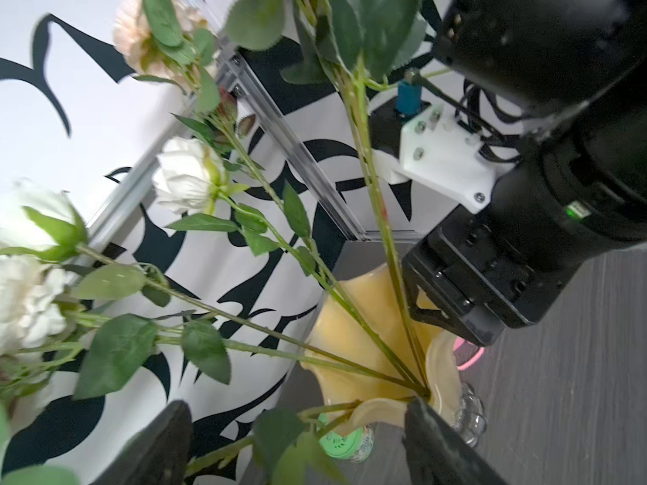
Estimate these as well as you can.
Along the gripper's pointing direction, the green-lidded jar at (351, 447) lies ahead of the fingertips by 0.173 m.
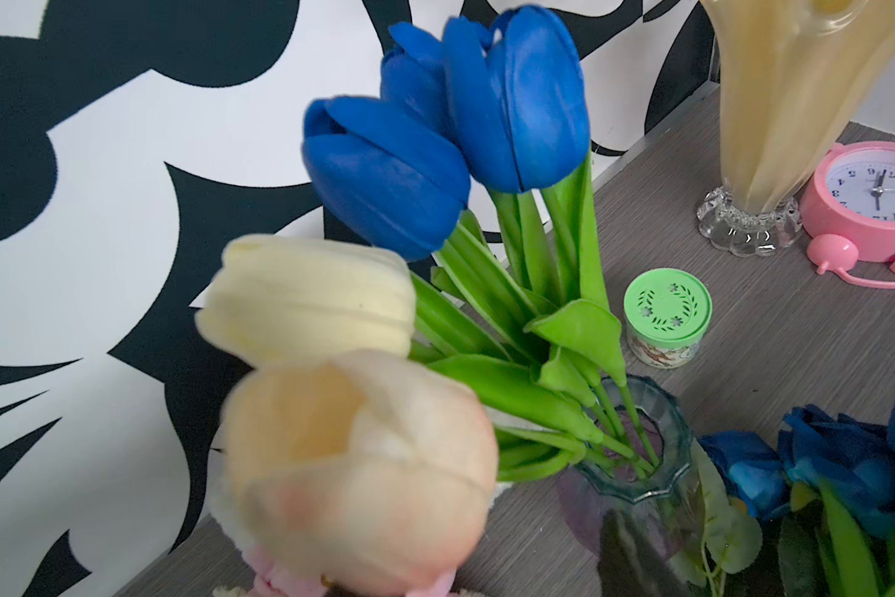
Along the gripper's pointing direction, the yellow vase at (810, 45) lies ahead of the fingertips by 0.215 m.
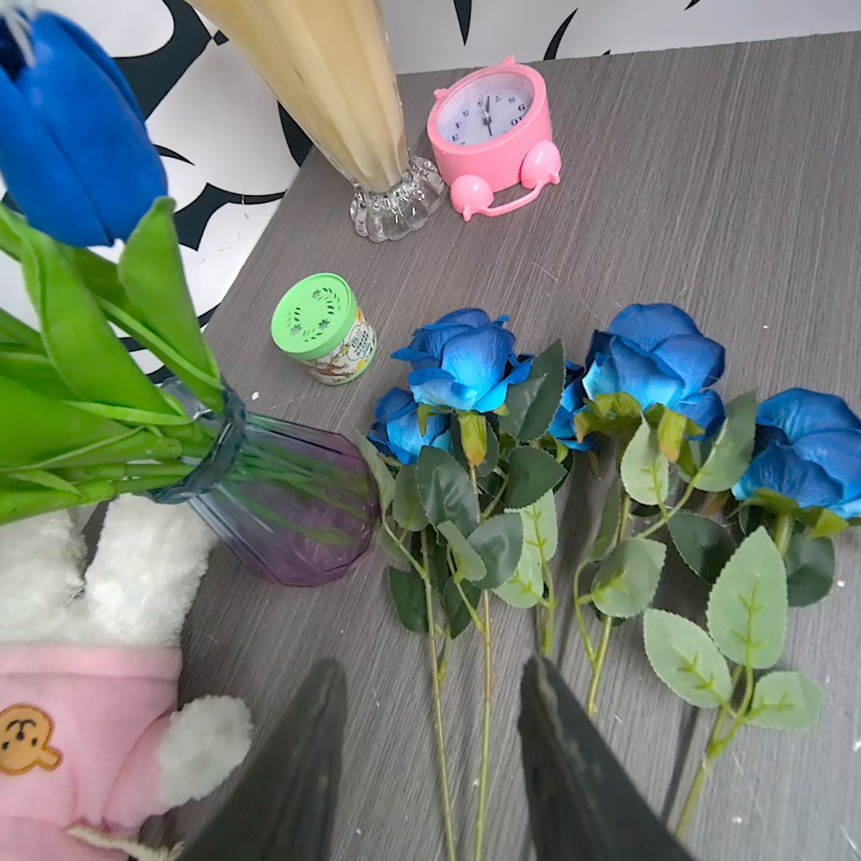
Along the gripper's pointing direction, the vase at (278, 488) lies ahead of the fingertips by 0.138 m.
